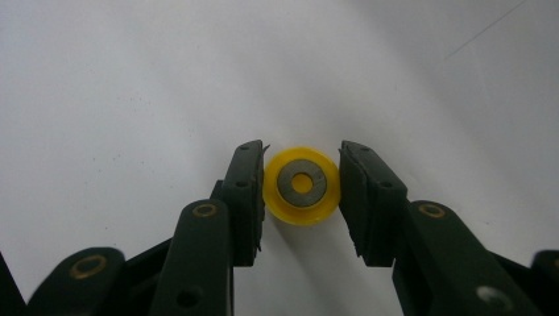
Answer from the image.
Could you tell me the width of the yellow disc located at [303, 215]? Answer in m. That'd be about 0.023 metres.
